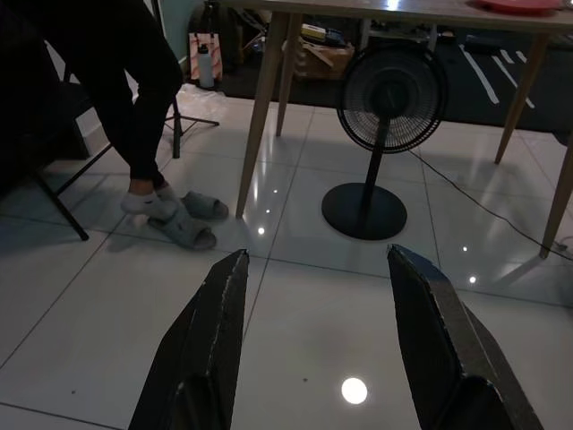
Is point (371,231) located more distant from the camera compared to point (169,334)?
Yes.
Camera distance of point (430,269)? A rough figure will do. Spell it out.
Four inches.
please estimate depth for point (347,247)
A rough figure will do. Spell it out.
Forty-six inches.
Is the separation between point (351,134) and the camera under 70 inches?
Yes.
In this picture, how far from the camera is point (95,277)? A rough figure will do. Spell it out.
Forty-one inches.
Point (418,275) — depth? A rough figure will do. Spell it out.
Three inches.
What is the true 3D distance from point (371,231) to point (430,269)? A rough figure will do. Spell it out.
Forty-five inches.
